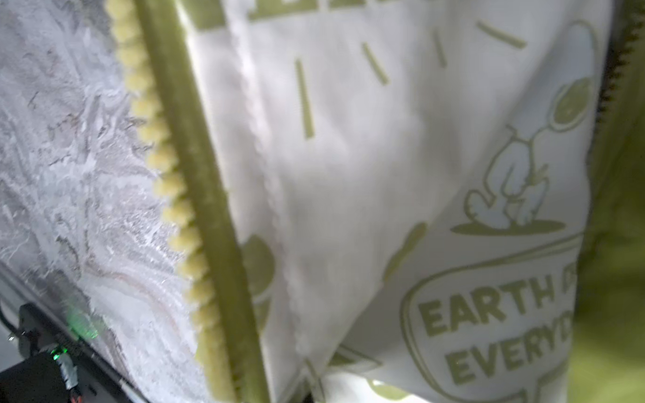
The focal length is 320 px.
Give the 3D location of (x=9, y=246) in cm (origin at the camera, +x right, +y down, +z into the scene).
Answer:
(-40.5, 5.5, 35.6)

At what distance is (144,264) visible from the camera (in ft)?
0.854

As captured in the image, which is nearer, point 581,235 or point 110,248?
point 581,235

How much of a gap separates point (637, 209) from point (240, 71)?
0.125 metres

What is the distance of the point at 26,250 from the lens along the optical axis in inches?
13.38

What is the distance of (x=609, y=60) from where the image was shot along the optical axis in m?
0.112

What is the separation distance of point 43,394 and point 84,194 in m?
0.195

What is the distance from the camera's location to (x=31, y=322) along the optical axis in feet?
1.098

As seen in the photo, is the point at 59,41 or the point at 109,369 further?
the point at 109,369

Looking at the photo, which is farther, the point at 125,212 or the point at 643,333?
the point at 125,212

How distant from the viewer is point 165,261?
0.249m

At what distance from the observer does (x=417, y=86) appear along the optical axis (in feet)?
0.215

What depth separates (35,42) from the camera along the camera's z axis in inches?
11.19

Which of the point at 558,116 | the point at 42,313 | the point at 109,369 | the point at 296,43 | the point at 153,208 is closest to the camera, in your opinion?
the point at 296,43

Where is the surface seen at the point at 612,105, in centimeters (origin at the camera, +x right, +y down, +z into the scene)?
(8.8, -2.8, 11.0)

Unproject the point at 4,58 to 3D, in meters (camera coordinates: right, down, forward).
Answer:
(-0.364, -0.154, 0.310)

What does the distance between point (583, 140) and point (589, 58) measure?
0.073 feet

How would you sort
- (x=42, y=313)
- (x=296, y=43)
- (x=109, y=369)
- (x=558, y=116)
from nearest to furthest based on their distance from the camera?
(x=296, y=43)
(x=558, y=116)
(x=109, y=369)
(x=42, y=313)

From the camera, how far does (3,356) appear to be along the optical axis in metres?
0.389

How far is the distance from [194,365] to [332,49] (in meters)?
0.272

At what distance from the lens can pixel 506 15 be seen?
79mm

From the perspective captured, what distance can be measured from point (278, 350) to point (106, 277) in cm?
29.6

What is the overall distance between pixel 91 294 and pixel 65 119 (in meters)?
0.169
